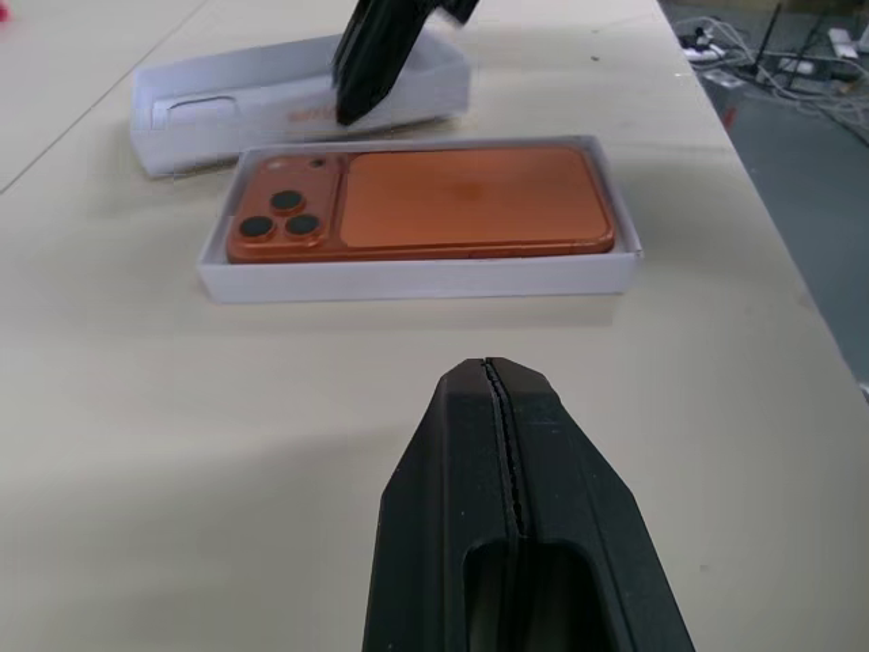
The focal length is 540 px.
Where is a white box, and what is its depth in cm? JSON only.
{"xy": [589, 272], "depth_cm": 21.8}
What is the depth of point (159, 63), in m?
0.399
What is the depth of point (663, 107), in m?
0.335
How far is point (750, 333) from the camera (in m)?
0.211
